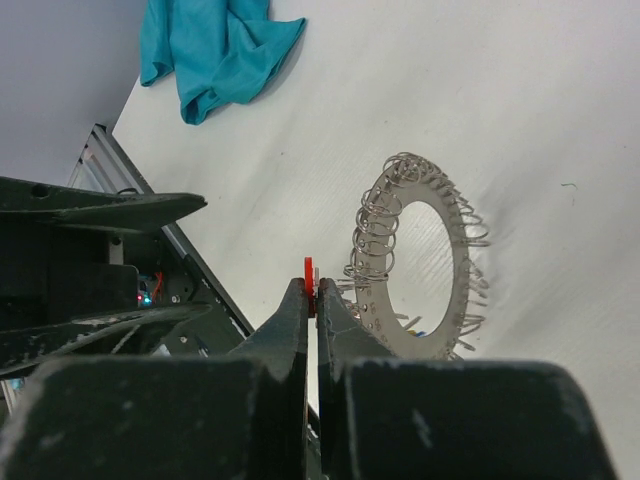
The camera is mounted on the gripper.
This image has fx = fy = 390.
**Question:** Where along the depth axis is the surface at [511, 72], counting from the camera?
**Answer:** 31.9 centimeters.

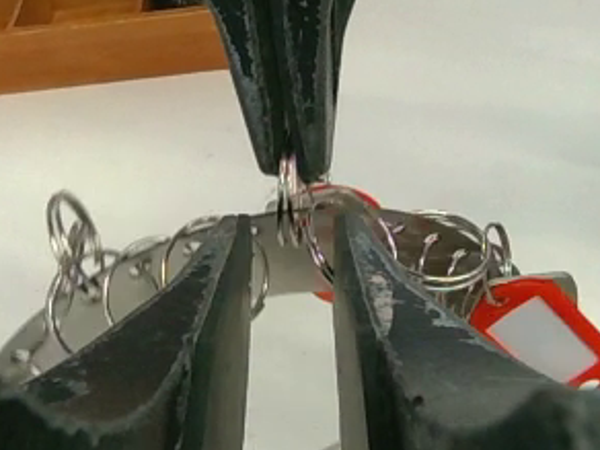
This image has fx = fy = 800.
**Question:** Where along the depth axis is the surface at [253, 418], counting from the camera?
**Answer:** 37.4 centimeters.

